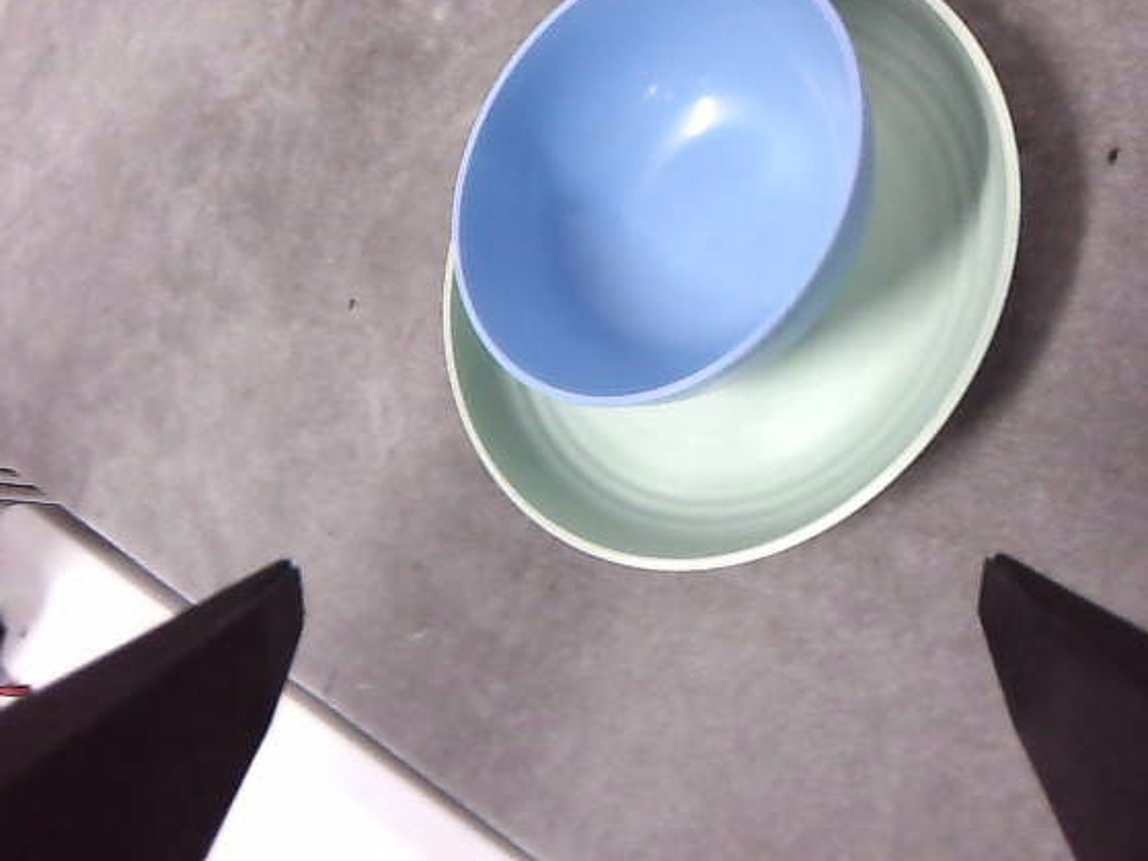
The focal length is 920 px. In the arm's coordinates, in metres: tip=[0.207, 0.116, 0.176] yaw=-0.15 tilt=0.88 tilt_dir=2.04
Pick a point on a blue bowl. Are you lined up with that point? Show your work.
Blue bowl: pixel (662, 192)
Spot straight below the gripper: (978, 630)
Gap right in the image ~ -0.090 m
Gap up in the image ~ 0.149 m
Image right, in the arm's axes = (cos(yaw), sin(yaw)) = (cos(-0.15), sin(-0.15)) = (0.989, -0.149)
Image up, in the arm's axes = (-sin(yaw), cos(yaw)) = (0.149, 0.989)
Move = gap right * image right + gap up * image up = -0.090 * (0.989, -0.149) + 0.149 * (0.149, 0.989) = (-0.067, 0.161) m
Goal = tip + move = (0.207, 0.116) + (-0.067, 0.161) = (0.140, 0.277) m
Length of the move = sqrt((-0.067)**2 + 0.161**2) = 0.174 m
Lined up (within 0.02 m)? 0.174 >= 0.02, so no
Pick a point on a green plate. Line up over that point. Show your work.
Green plate: pixel (713, 479)
Spot straight below the gripper: (978, 630)
Gap right in the image ~ -0.076 m
Gap up in the image ~ 0.046 m
Image right, in the arm's axes = (cos(yaw), sin(yaw)) = (cos(-0.15), sin(-0.15)) = (0.989, -0.149)
Image up, in the arm's axes = (-sin(yaw), cos(yaw)) = (0.149, 0.989)
Move = gap right * image right + gap up * image up = -0.076 * (0.989, -0.149) + 0.046 * (0.149, 0.989) = (-0.068, 0.057) m
Goal = tip + move = (0.207, 0.116) + (-0.068, 0.057) = (0.139, 0.173) m
Length of the move = sqrt((-0.068)**2 + 0.057**2) = 0.089 m
Lined up before moving (within 0.02 m)? 0.089 >= 0.02, so no
